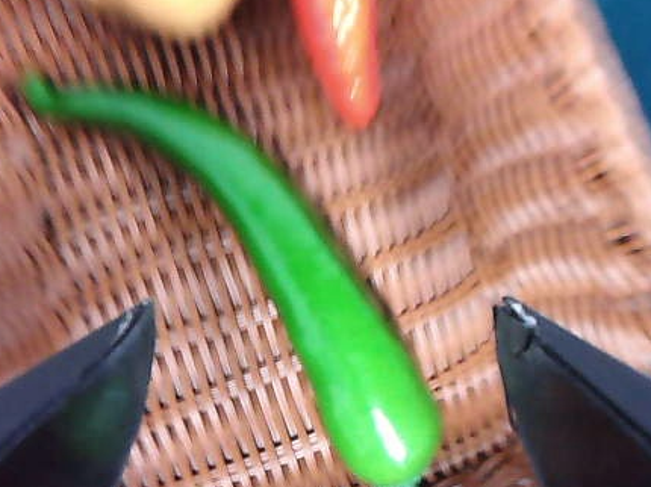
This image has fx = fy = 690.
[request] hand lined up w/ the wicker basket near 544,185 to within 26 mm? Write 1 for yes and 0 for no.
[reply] 0
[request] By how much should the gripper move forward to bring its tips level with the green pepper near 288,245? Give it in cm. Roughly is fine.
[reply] 7 cm
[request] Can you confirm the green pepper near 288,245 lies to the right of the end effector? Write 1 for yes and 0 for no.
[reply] 0
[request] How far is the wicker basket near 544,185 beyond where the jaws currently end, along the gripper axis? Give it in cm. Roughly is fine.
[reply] 7 cm
